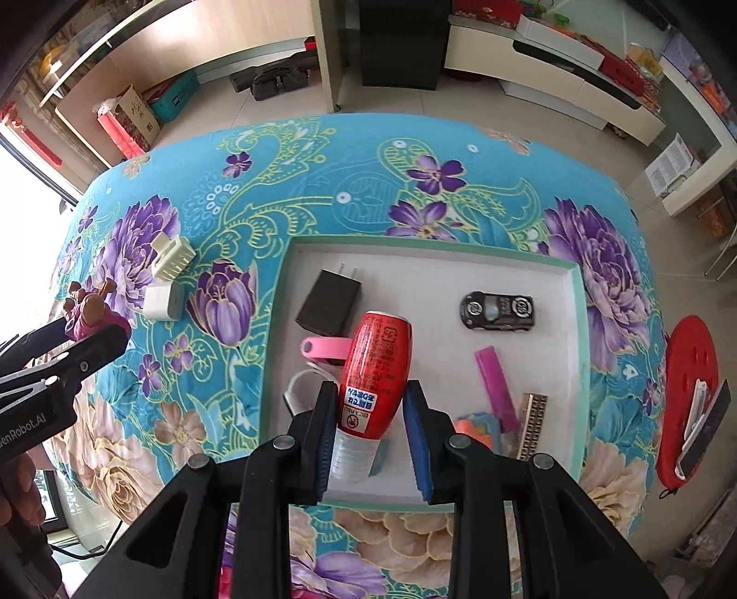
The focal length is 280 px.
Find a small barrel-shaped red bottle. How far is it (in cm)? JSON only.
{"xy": [377, 365], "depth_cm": 11.0}
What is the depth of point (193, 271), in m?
0.27
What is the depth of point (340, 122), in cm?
30.5
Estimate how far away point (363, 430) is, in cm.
10.5
